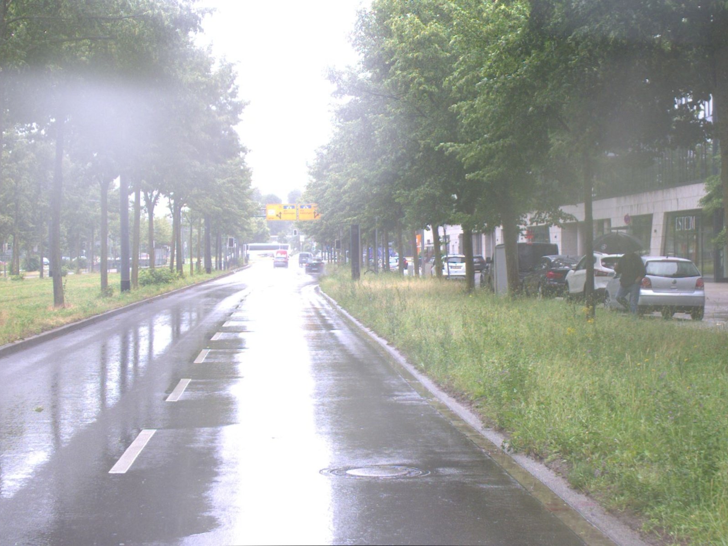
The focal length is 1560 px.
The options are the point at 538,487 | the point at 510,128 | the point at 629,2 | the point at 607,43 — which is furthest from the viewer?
the point at 510,128

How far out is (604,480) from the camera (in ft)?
33.2

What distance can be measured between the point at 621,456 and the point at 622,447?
22cm

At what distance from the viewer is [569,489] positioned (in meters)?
10.5

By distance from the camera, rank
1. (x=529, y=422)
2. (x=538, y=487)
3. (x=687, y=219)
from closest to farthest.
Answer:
(x=538, y=487)
(x=529, y=422)
(x=687, y=219)

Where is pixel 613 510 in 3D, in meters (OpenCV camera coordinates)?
(1.48, 1.40, 9.26)

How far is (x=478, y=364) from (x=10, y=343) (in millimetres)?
8202

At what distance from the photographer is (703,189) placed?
73.4 metres

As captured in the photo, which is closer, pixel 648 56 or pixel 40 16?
pixel 648 56

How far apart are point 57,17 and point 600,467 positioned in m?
22.2

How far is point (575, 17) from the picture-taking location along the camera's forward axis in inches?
950

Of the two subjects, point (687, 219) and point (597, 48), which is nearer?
point (597, 48)

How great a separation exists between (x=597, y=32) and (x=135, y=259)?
36.9 m

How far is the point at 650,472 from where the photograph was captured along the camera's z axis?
967cm

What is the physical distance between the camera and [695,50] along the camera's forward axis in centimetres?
2440

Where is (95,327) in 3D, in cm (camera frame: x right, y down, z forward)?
(-557, 113, 3227)

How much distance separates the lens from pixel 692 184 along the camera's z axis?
75194 millimetres

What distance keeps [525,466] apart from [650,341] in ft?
36.0

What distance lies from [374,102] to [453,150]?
8.25 ft

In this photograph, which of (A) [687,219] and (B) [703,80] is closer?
(B) [703,80]

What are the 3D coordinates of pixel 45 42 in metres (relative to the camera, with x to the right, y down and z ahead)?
(-6.37, -4.58, 31.07)

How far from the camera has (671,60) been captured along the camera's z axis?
23140 millimetres

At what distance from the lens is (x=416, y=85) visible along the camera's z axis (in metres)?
39.1
